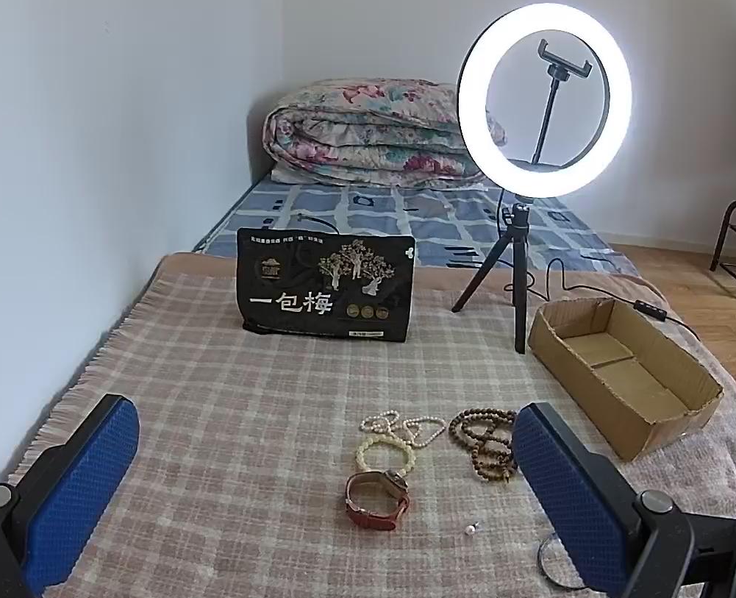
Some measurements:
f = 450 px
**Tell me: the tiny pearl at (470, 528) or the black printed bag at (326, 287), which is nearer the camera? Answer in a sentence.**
The tiny pearl at (470, 528) and the black printed bag at (326, 287) differ in depth, and the closer of them is the tiny pearl.

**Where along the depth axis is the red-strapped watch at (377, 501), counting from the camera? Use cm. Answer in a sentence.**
From the look of it, the red-strapped watch at (377, 501) is 39.5 centimeters from the camera.

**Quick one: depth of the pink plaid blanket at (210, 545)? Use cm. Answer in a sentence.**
The pink plaid blanket at (210, 545) sits 33.4 centimeters from the camera.

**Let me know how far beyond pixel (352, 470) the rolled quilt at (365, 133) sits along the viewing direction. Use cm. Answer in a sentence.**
The range offset of the rolled quilt at (365, 133) beyond pixel (352, 470) is 87.9 centimeters.

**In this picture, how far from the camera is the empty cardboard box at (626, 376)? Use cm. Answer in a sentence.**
The empty cardboard box at (626, 376) lies at roughly 55.8 centimeters from the camera.

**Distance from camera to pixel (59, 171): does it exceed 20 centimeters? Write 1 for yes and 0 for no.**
1

